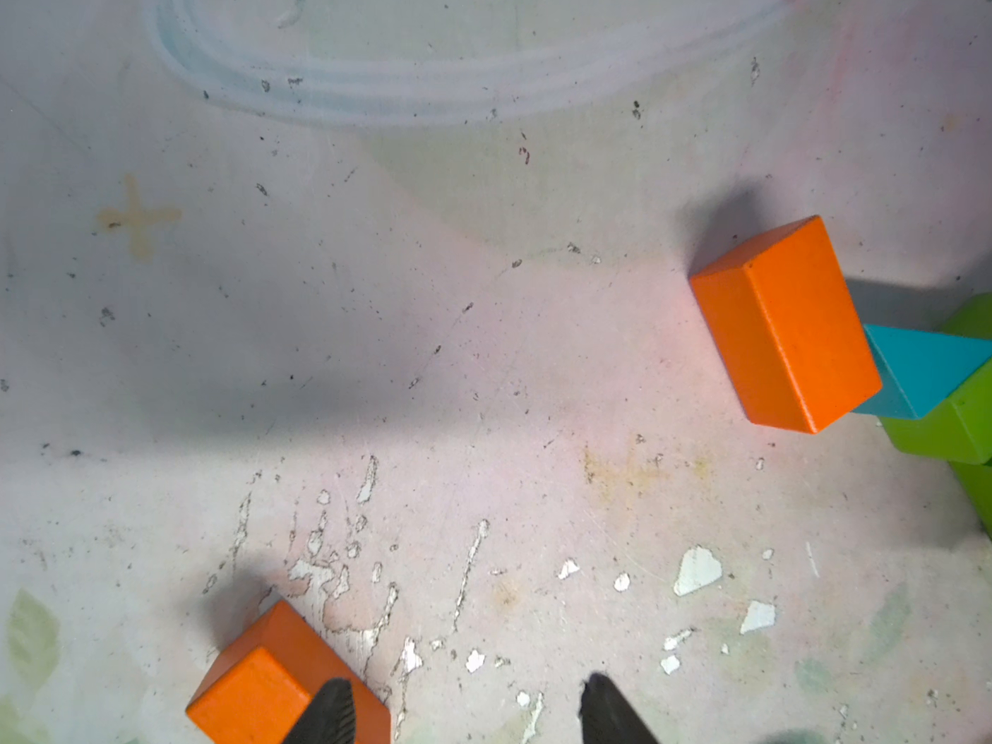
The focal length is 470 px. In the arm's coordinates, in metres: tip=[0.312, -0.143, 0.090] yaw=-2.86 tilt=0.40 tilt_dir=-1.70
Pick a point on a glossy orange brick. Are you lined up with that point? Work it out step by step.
Glossy orange brick: pixel (774, 296)
Going straight down, the gripper lands at: (433, 530)
Error right in the picture: about 0.105 m
Error up in the picture: about 0.076 m
Picture right, in the arm's axes = (cos(yaw), sin(yaw)) = (cos(-2.86), sin(-2.86)) = (-0.961, -0.278)
Picture up, in the arm's axes = (-sin(yaw), cos(yaw)) = (0.278, -0.961)
Move = error right * picture right + error up * picture up = 0.105 * (-0.961, -0.278) + 0.076 * (0.278, -0.961) = (-0.080, -0.102) m
New position = tip + move = (0.312, -0.143) + (-0.080, -0.102) = (0.232, -0.245) m
Length of the move = sqrt((-0.080)^2 + (-0.102)^2) = 0.130 m
Lined up (within 0.02 m)? 0.130 >= 0.02, so no
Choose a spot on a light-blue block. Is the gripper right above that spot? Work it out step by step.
Light-blue block: pixel (925, 363)
Going straight down, the gripper lands at: (433, 530)
Error right in the picture: about 0.164 m
Error up in the picture: about 0.056 m
Picture right, in the arm's axes = (cos(yaw), sin(yaw)) = (cos(-2.86), sin(-2.86)) = (-0.961, -0.278)
Picture up, in the arm's axes = (-sin(yaw), cos(yaw)) = (0.278, -0.961)
Move = error right * picture right + error up * picture up = 0.164 * (-0.961, -0.278) + 0.056 * (0.278, -0.961) = (-0.142, -0.099) m
New position = tip + move = (0.312, -0.143) + (-0.142, -0.099) = (0.170, -0.242) m
Length of the move = sqrt((-0.142)^2 + (-0.099)^2) = 0.173 m
Lined up (within 0.02 m)? 0.173 >= 0.02, so no
